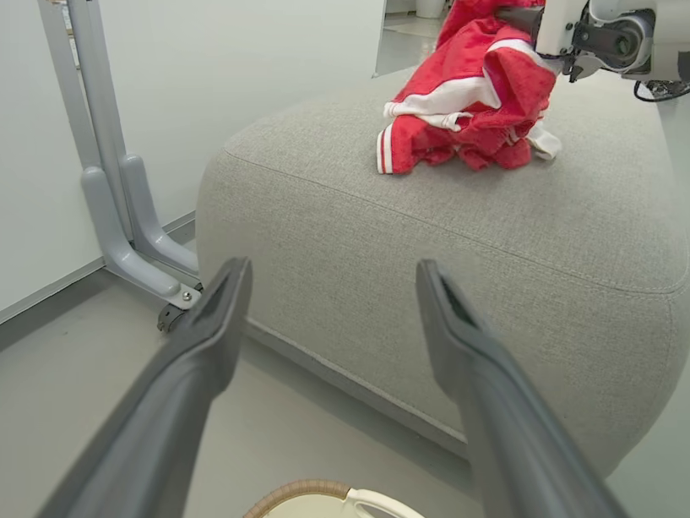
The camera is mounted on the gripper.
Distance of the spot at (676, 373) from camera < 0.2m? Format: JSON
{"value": false}
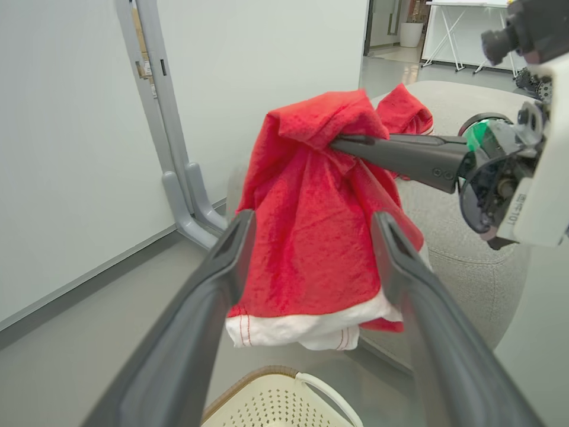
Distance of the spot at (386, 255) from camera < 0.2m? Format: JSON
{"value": true}
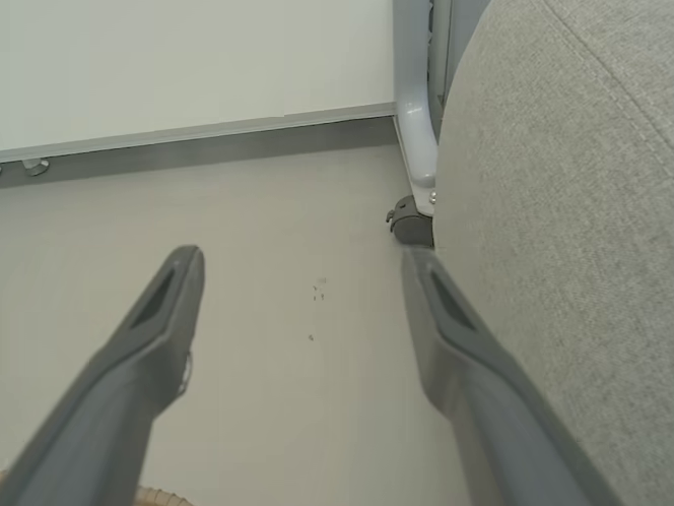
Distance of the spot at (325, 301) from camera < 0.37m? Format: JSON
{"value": false}
